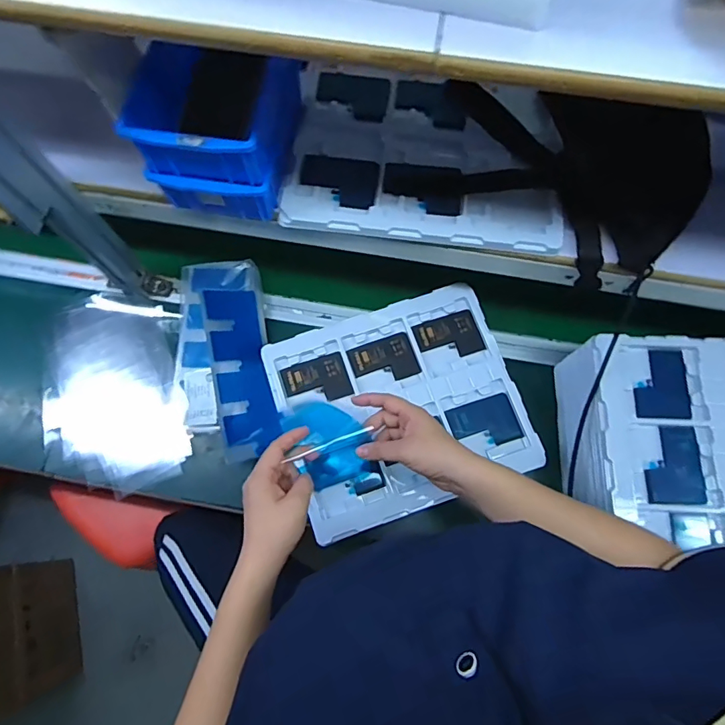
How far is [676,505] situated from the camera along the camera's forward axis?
0.547 metres

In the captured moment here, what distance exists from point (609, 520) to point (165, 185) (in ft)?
1.831

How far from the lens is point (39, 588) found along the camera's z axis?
1132mm

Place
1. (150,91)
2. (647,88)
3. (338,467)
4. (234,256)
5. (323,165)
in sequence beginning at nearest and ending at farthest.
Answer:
(647,88) < (150,91) < (323,165) < (338,467) < (234,256)

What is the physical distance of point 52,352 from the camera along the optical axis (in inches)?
29.79

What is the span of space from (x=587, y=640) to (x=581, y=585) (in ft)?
0.158

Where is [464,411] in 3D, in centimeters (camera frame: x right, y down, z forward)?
(13.9, 6.6, 65.3)

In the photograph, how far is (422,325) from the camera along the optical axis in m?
0.687

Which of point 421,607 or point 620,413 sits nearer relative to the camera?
point 421,607

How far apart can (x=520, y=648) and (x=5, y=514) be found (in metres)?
1.502

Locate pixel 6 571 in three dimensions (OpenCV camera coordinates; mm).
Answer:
(-787, 461, 1056)

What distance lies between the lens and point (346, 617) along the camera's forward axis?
304mm

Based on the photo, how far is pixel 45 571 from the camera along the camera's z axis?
3.789ft

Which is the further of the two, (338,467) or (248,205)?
(338,467)

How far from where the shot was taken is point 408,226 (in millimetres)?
541

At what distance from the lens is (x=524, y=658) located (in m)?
0.235

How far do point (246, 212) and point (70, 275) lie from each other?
424 mm

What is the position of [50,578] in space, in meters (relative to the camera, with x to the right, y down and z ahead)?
(-0.765, 0.530, 1.172)

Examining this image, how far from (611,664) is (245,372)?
1.910ft

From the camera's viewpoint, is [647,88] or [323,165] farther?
[323,165]

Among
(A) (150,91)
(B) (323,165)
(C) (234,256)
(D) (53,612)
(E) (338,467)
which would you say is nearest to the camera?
(A) (150,91)

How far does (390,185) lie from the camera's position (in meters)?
0.562

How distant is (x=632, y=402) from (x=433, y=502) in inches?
10.75
